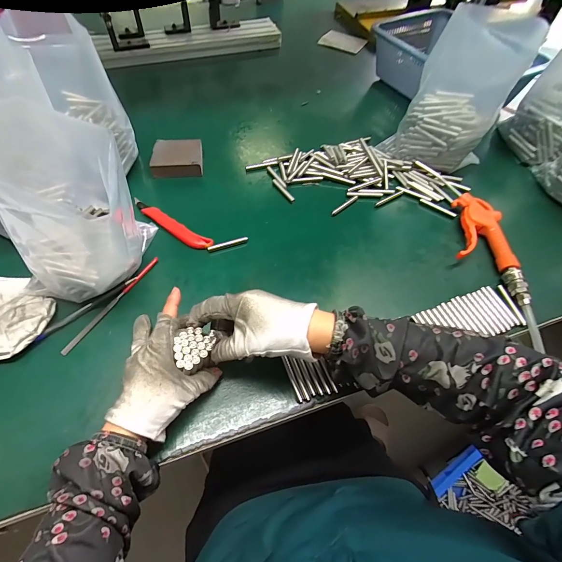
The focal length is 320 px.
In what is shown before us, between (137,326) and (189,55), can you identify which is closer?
(137,326)

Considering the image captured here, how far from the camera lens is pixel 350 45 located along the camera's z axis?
2.898ft

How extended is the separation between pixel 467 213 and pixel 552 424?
0.352m

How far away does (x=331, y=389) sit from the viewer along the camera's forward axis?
34.2 cm

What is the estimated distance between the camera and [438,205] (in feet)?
1.723

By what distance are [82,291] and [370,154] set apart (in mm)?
494

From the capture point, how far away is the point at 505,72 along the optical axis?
48.0 cm

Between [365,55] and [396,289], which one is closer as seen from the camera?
[396,289]

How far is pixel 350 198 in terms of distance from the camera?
1.710 ft

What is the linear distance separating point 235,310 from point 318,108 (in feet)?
1.903

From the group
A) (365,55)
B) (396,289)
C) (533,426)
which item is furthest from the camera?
(365,55)

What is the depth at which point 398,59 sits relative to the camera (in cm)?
69.6

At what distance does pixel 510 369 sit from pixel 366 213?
323mm

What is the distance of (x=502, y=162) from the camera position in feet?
2.103

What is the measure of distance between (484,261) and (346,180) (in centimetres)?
24.2

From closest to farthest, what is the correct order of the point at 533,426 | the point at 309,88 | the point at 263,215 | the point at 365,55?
the point at 533,426
the point at 263,215
the point at 309,88
the point at 365,55

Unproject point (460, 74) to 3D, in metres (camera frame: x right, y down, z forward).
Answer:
(0.285, -0.329, 0.527)

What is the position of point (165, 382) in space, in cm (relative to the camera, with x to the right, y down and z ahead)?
(-10.8, 9.5, 29.1)

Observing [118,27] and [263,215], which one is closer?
[263,215]

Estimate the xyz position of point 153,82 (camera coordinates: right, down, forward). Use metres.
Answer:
(-0.317, -0.489, 0.787)

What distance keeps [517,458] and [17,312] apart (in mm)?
502

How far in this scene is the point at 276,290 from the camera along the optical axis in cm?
41.8

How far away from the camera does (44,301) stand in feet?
1.241
